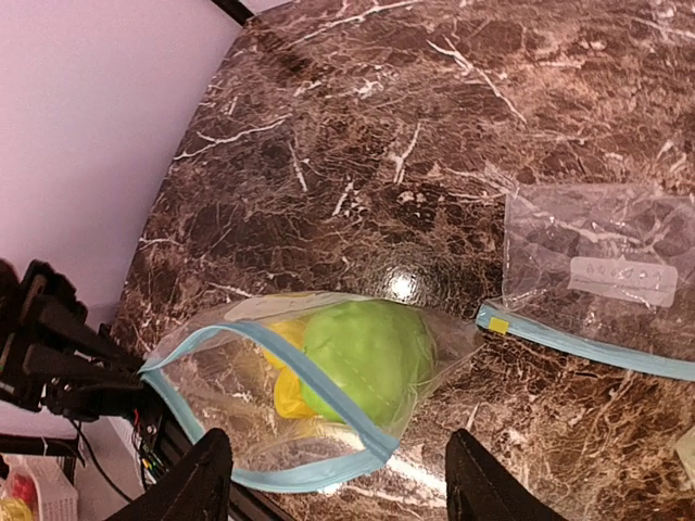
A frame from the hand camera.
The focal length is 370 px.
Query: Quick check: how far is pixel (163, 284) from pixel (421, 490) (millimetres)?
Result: 452
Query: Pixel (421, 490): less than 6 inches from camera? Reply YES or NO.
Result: NO
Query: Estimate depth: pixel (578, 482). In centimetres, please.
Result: 19.2
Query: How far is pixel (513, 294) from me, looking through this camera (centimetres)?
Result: 25.9
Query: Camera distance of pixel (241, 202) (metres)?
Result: 0.468
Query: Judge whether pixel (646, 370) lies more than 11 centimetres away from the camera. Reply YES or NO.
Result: YES
